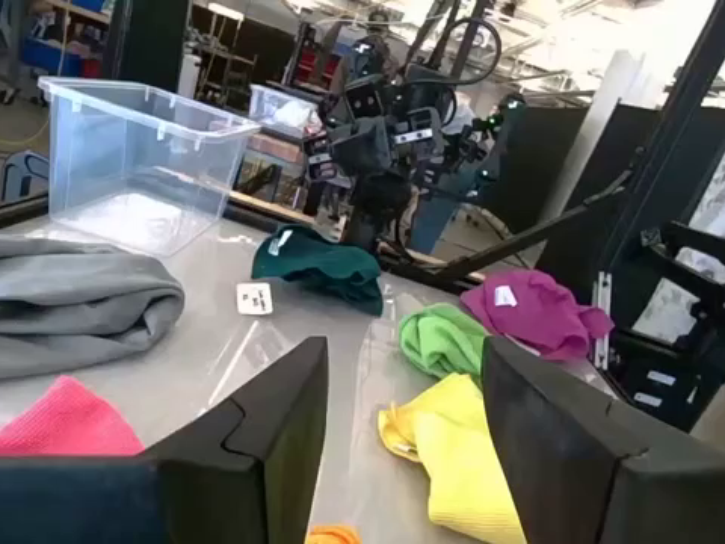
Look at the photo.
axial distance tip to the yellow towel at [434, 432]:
8.1in
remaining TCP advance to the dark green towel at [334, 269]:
16.3in
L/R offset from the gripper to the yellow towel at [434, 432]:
1.6in right
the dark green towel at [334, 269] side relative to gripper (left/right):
Left
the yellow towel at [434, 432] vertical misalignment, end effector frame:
7.0in down
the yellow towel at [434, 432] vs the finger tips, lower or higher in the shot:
Lower
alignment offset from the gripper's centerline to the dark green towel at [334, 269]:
1.8in left, then 4.8in down
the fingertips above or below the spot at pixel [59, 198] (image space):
Below
